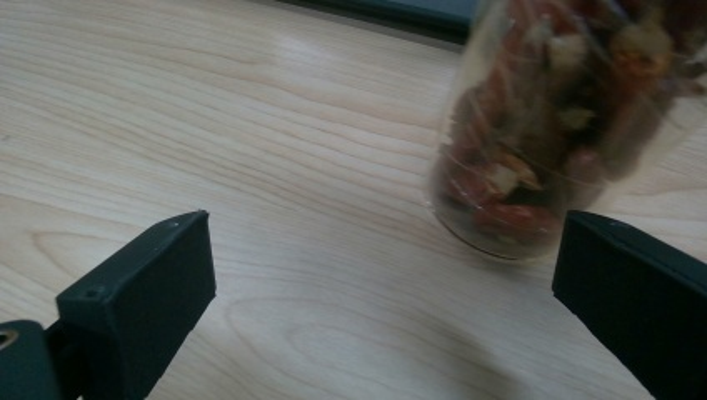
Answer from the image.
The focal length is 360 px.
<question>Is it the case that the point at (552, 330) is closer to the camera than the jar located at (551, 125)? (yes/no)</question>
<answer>no</answer>
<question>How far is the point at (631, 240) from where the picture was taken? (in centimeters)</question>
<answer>7.3 centimeters</answer>
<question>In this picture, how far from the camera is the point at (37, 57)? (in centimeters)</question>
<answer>18.9 centimeters</answer>
